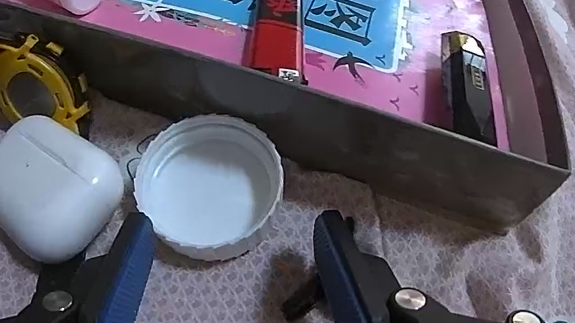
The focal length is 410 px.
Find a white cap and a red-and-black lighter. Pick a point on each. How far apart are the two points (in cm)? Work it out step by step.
White cap: pixel (209, 187), depth ~ 14.0 cm
Red-and-black lighter: pixel (275, 34), depth ~ 17.4 cm
Difference in the image plane ~ 6.6 cm
Depth difference = 17.4 - 14.0 = 3.4 cm
Distance = sqrt(difference in the image plane**2 + depth difference**2) = sqrt(6.6**2 + 3.4**2) = 7.4 cm
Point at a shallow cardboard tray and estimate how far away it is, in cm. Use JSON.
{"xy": [374, 140], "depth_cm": 12.9}
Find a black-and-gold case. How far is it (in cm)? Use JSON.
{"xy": [467, 84], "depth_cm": 14.6}
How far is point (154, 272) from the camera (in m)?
0.13
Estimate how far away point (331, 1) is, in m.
0.22
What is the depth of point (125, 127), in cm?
16.2
